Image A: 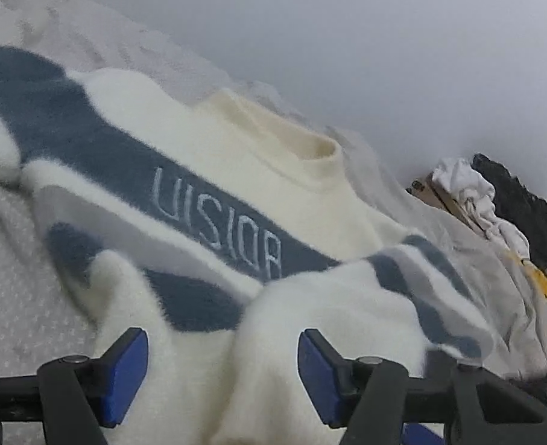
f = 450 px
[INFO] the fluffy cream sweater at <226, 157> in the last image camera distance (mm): 442
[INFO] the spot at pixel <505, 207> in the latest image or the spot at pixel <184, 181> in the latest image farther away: spot at pixel <505, 207> in the latest image
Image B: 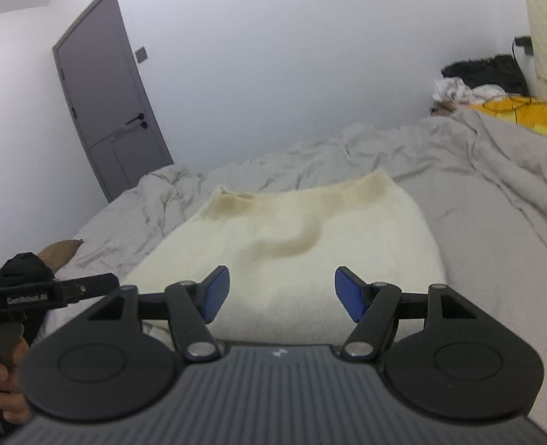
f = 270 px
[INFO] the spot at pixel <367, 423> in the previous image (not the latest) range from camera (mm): 75
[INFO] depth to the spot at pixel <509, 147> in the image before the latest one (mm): 1270
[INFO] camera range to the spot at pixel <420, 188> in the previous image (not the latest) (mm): 1282
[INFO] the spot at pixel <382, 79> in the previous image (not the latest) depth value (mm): 1140
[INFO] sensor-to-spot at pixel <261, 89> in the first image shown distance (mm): 744
